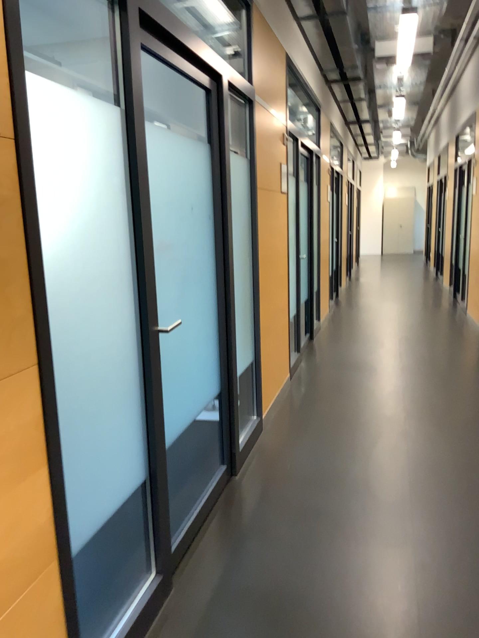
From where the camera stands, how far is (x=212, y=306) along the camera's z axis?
2658 mm

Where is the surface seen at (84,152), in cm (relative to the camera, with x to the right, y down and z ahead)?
(-43, -45, 145)

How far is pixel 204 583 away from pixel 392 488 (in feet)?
3.76

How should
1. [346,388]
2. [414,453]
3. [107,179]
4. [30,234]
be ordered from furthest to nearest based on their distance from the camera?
[346,388]
[414,453]
[107,179]
[30,234]

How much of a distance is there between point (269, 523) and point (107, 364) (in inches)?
51.0

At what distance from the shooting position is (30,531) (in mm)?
1219

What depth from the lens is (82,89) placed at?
56.0 inches

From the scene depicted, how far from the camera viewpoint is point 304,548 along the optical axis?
7.43 feet

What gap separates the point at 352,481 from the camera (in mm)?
2816

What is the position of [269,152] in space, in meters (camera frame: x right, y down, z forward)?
(0.20, -1.13, 3.62)

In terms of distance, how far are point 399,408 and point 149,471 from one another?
7.96 feet

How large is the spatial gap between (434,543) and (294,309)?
2622 mm

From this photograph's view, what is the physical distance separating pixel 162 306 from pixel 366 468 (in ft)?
5.33

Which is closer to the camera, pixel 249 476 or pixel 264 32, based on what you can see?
pixel 249 476

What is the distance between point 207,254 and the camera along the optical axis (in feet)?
8.40

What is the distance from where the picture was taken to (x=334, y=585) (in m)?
2.03

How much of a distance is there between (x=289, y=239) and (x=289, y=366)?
111 cm

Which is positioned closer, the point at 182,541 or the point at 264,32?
the point at 182,541

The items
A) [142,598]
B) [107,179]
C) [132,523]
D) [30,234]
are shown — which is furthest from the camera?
[132,523]

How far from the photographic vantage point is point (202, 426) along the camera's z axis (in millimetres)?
3568

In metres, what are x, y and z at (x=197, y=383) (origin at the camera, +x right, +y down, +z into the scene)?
(-0.21, 0.32, 2.50)

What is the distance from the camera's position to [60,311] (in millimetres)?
1331
